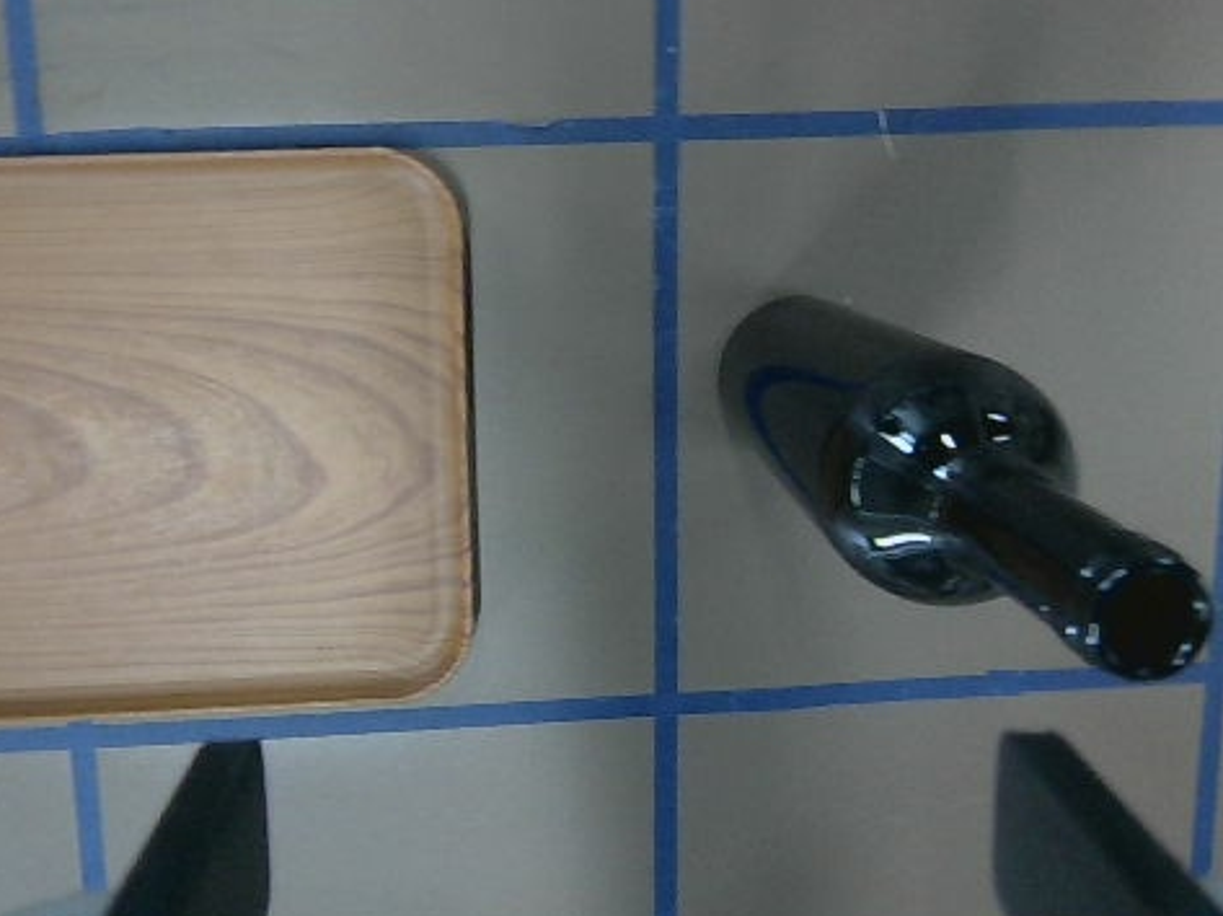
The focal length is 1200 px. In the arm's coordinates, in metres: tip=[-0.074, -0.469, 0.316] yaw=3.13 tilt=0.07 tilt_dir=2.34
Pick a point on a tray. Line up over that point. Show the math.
Tray: pixel (71, 436)
Spot straight below the gripper: (521, 355)
Gap right in the image ≈ -0.178 m
Gap up in the image ≈ -0.028 m
Image right, in the arm's axes = (cos(yaw), sin(yaw)) = (cos(3.13), sin(3.13)) = (-1.000, 0.012)
Image up, in the arm's axes = (-sin(yaw), cos(yaw)) = (-0.012, -1.000)
Move = gap right × image right + gap up × image up = -0.178 × (-1.000, 0.012) + (-0.028) × (-0.012, -1.000) = (0.178, 0.026) m
Target = tip + move = (-0.074, -0.469) + (0.178, 0.026) = (0.104, -0.443) m
Distance to move = √(0.178² + 0.026²) = 0.180 m
Lined up to begin with (within 0.02 m)? 0.180 ≥ 0.02, so no
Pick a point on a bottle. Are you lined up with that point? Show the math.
Bottle: pixel (926, 459)
Spot straight below the gripper: (521, 355)
Gap right in the image ≈ 0.102 m
Gap up in the image ≈ -0.001 m
Image right, in the arm's axes = (cos(yaw), sin(yaw)) = (cos(3.13), sin(3.13)) = (-1.000, 0.012)
Image up, in the arm's axes = (-sin(yaw), cos(yaw)) = (-0.012, -1.000)
Move = gap right × image right + gap up × image up = 0.102 × (-1.000, 0.012) + (-0.001) × (-0.012, -1.000) = (-0.102, 0.002) m
Target = tip + move = (-0.074, -0.469) + (-0.102, 0.002) = (-0.176, -0.467) m
Distance to move = √((-0.102)² + 0.002²) = 0.102 m
Lined up (within 0.02 m)? 0.102 ≥ 0.02, so no
